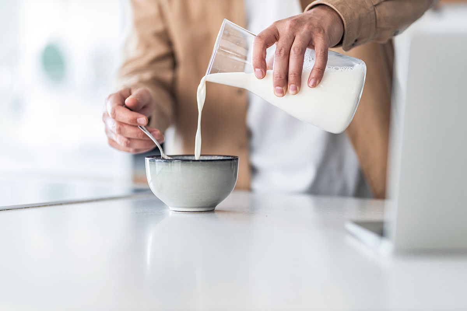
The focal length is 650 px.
How long is the glass pitcher please? I need it in mm. No need to be exact.
Approximately 191 mm

How wide is the glass pitcher where the fingers would close on it? I need it in mm. No need to be exact.
Approximately 82 mm

Figure out the length of the bowl with dark rim located at (192, 180). I need it in mm. No need to be exact.
Approximately 114 mm

Say the depth of the metal spoon located at (151, 138). I need it in mm. No need to be exact.
Approximately 943 mm

Tell me how far into the scene the bowl with dark rim located at (192, 180) sits, measured from the camera. I need it in mm. No need to be exact.
Approximately 819 mm

how far away is the glass pitcher from the camera in this shot
I need it in mm. No need to be exact.
Approximately 810 mm

How far off is the bowl with dark rim located at (192, 180) from the metal spoon located at (151, 138)? I need it in mm. No need to be exact.
Approximately 152 mm

